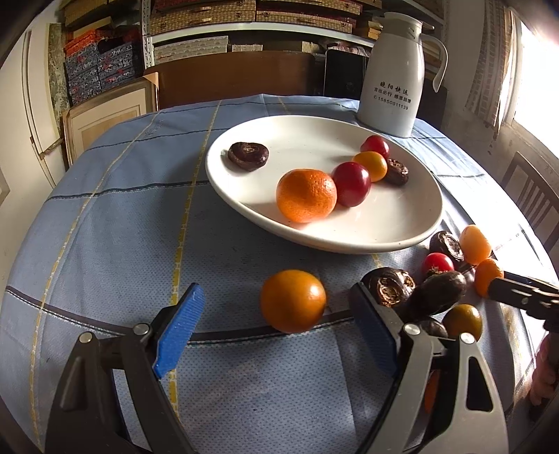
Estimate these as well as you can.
Q: whats closer to the camera the dark wrinkled fruit at x=388, y=286 or the tabletop at x=115, y=227
A: The dark wrinkled fruit
Q: What distance is the point at x=272, y=322 from the camera at?
A: Approximately 110 mm
Q: Which is closer: the point at x=196, y=75, the orange at x=292, y=301?
A: The orange at x=292, y=301
